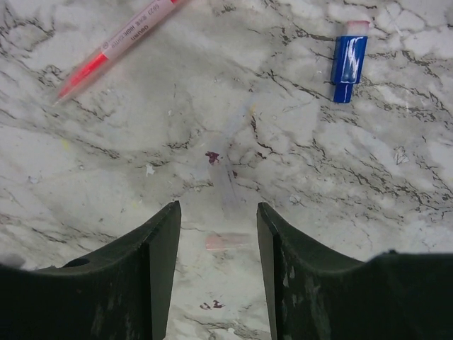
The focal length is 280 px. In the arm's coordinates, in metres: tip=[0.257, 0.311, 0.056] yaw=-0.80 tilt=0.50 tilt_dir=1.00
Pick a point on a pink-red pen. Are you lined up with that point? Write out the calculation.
Pink-red pen: at (120, 39)
Spot straight below the gripper: (227, 178)
Gap right in the picture ≈ -0.059 m
Gap up in the picture ≈ 0.086 m
Picture right, in the arm's axes = (cos(yaw), sin(yaw)) = (cos(-0.80), sin(-0.80)) = (0.697, -0.717)
Picture up, in the arm's axes = (-sin(yaw), cos(yaw)) = (0.717, 0.697)
Move = gap right × picture right + gap up × picture up = -0.059 × (0.697, -0.717) + 0.086 × (0.717, 0.697) = (0.021, 0.102) m
Target = tip + move = (0.257, 0.311) + (0.021, 0.102) = (0.278, 0.413) m
Length of the move = √(0.021² + 0.102²) = 0.104 m
Lined up (within 0.02 m)? 0.104 ≥ 0.02, so no
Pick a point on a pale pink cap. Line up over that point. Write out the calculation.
Pale pink cap: at (228, 242)
Spot straight below the gripper: (227, 178)
Gap right in the picture ≈ -0.002 m
Gap up in the picture ≈ -0.054 m
Picture right, in the arm's axes = (cos(yaw), sin(yaw)) = (cos(-0.80), sin(-0.80)) = (0.697, -0.717)
Picture up, in the arm's axes = (-sin(yaw), cos(yaw)) = (0.717, 0.697)
Move = gap right × picture right + gap up × picture up = -0.002 × (0.697, -0.717) + (-0.054) × (0.717, 0.697) = (-0.040, -0.036) m
Target = tip + move = (0.257, 0.311) + (-0.040, -0.036) = (0.217, 0.275) m
Length of the move = √((-0.040)² + (-0.036)²) = 0.054 m
Lined up before the move (within 0.02 m)? 0.054 ≥ 0.02, so no
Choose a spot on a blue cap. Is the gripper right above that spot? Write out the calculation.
Blue cap: at (349, 60)
Spot straight below the gripper: (227, 178)
Gap right in the picture ≈ 0.065 m
Gap up in the picture ≈ 0.072 m
Picture right, in the arm's axes = (cos(yaw), sin(yaw)) = (cos(-0.80), sin(-0.80)) = (0.697, -0.717)
Picture up, in the arm's axes = (-sin(yaw), cos(yaw)) = (0.717, 0.697)
Move = gap right × picture right + gap up × picture up = 0.065 × (0.697, -0.717) + 0.072 × (0.717, 0.697) = (0.097, 0.004) m
Target = tip + move = (0.257, 0.311) + (0.097, 0.004) = (0.354, 0.315) m
Length of the move = √(0.097² + 0.004²) = 0.097 m
Lined up (within 0.02 m)? 0.097 ≥ 0.02, so no
